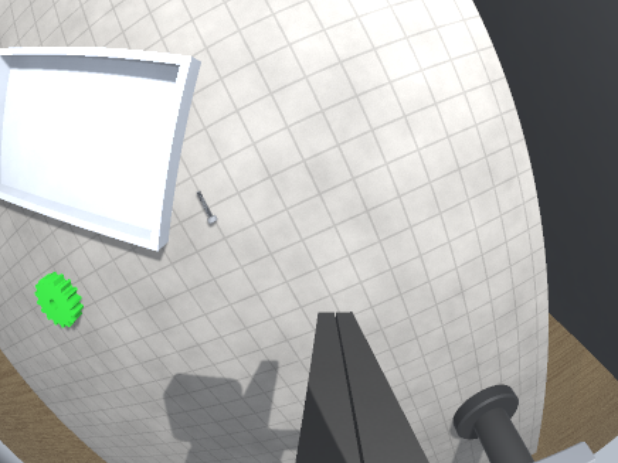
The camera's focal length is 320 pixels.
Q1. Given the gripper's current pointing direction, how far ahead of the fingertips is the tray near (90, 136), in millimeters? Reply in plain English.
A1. Something like 137mm.

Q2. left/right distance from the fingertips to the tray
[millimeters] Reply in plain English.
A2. Maybe 190mm to the left.

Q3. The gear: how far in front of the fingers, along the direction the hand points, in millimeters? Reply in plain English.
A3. 122mm.

